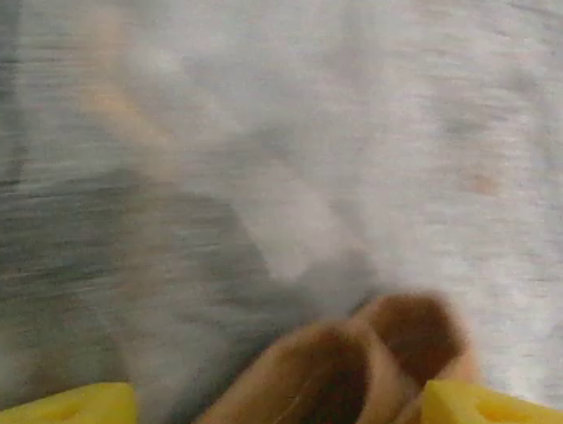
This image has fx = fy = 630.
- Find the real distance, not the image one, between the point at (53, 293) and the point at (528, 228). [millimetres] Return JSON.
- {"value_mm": 96}
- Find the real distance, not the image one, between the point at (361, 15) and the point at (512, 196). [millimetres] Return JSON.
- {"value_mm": 53}
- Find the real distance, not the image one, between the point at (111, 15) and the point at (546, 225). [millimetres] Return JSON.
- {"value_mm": 101}
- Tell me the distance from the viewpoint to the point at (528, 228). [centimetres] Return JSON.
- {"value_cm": 13.3}
